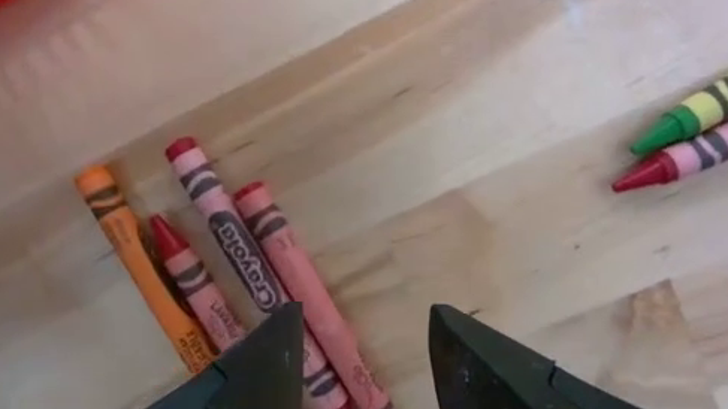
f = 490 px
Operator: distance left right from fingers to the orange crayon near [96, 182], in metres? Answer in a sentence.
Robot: The side-to-side move that centers the gripper on the orange crayon near [96, 182] is 0.070 metres left.
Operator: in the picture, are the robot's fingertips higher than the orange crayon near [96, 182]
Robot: No.
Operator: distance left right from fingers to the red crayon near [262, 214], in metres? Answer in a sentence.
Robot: The side-to-side move that centers the gripper on the red crayon near [262, 214] is 0.026 metres left.
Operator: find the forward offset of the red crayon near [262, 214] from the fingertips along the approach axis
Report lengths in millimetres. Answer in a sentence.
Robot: In the pointing direction, the distance still to close between the jaws and the red crayon near [262, 214] is 22 millimetres.
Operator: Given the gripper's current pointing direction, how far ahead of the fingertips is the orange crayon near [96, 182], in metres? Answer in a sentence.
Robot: Depth-wise, along the approach, the orange crayon near [96, 182] lies in front of the fingers by 0.027 metres.
